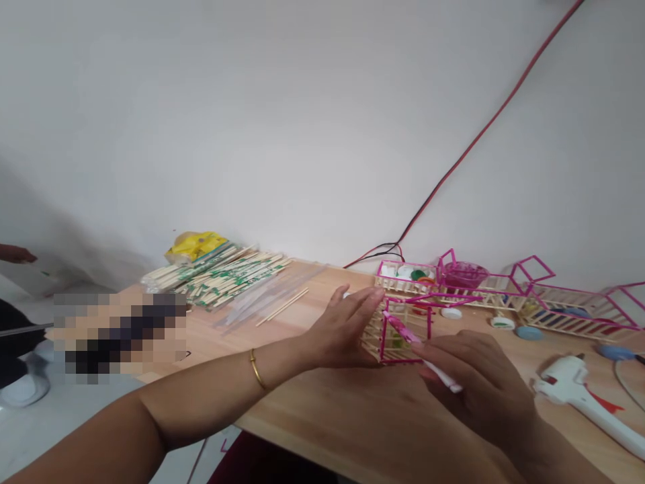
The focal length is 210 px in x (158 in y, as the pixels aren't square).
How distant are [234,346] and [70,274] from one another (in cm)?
176.3

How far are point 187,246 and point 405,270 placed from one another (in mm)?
480

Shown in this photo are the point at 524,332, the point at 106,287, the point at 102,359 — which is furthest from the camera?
the point at 106,287

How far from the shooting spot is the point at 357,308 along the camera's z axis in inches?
11.54

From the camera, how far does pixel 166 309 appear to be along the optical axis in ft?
1.256

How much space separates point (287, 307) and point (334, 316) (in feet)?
0.497

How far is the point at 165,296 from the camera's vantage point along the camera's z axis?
0.392 metres

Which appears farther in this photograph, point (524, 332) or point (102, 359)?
point (524, 332)

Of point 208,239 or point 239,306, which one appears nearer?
point 239,306

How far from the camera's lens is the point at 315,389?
0.312 m

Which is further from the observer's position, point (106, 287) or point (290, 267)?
point (106, 287)

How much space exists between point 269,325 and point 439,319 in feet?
1.062

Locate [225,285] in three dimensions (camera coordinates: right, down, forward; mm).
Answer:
(-211, 124, 448)

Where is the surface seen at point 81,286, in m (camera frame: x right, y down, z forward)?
(-1.589, 0.389, 1.296)

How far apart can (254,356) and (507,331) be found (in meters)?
0.443

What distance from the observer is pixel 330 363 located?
275 millimetres

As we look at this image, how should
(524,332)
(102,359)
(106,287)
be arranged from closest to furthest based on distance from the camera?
(102,359) → (524,332) → (106,287)

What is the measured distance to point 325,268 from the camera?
0.538 meters

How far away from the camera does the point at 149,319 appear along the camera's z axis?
1.171 ft

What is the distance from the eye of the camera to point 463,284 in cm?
42.8

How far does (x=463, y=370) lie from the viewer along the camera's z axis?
18.7 cm

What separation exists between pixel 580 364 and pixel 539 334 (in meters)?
0.062

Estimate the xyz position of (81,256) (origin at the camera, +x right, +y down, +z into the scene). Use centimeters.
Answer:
(-159.4, 12.7, 129.9)
